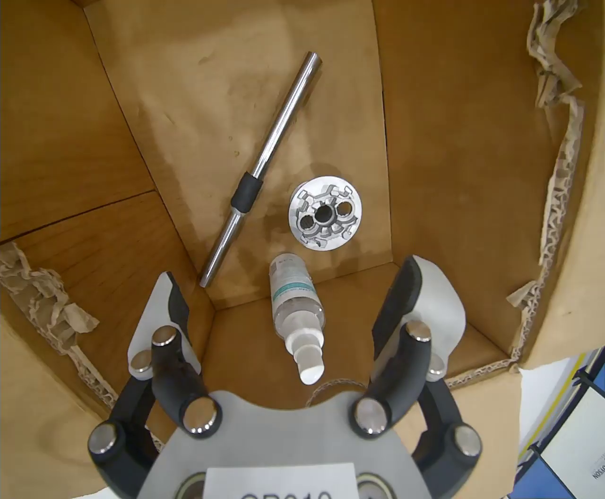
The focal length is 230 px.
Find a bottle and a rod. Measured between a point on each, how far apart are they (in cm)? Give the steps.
Bottle: at (296, 303), depth ≈ 18.8 cm
Rod: at (274, 141), depth ≈ 20.4 cm
Gap across the image ≈ 14.3 cm
Depth gap = 20.4 - 18.8 = 1.6 cm
Distance = √(gap across the image² + depth gap²) = √(14.3² + 1.6²) = 14.4 cm
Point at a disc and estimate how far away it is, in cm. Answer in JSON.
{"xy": [324, 218], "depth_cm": 20.5}
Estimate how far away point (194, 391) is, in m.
0.066
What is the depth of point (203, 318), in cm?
24.9
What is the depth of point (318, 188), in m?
0.190
